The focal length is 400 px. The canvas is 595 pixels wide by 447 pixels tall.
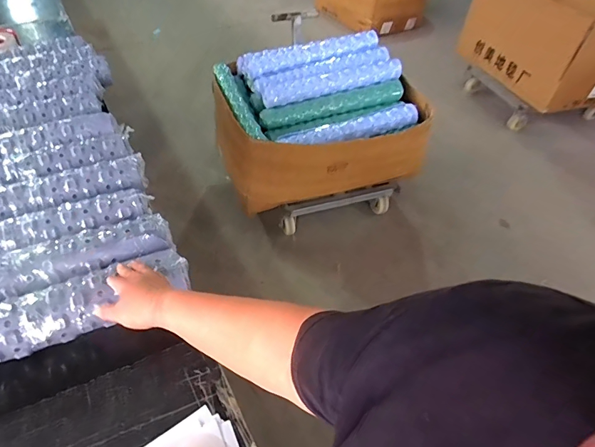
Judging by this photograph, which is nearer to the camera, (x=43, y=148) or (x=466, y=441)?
(x=466, y=441)

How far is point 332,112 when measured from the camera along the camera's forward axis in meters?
1.657

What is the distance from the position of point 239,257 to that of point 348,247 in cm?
48.2

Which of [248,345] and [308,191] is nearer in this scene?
[248,345]

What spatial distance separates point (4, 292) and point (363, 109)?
56.03 inches

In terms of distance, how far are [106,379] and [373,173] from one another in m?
1.410

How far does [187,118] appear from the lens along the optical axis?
2.388 meters

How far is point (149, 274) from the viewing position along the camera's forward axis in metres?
0.571

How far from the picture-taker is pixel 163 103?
2.367 m

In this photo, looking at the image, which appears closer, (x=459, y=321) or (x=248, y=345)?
(x=459, y=321)

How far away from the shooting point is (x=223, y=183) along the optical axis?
6.844 feet

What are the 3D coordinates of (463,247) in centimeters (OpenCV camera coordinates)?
(73.5, 11.0, 194.2)

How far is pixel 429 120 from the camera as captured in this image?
5.379 feet

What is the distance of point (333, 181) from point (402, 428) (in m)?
1.498

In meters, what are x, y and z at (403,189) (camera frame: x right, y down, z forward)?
(0.472, -0.150, 1.939)

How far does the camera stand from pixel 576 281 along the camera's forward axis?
1914 millimetres

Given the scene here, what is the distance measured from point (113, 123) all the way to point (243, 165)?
2.415ft

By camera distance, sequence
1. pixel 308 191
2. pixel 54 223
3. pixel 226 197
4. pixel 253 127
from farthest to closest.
1. pixel 226 197
2. pixel 308 191
3. pixel 253 127
4. pixel 54 223

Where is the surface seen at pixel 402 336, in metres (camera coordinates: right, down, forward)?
(0.061, 0.068, 0.249)

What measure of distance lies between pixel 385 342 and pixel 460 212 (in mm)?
1885

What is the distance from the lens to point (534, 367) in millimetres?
196

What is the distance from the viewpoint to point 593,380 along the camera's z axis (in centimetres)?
18.4

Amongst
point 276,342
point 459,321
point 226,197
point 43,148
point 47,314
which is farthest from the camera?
point 226,197
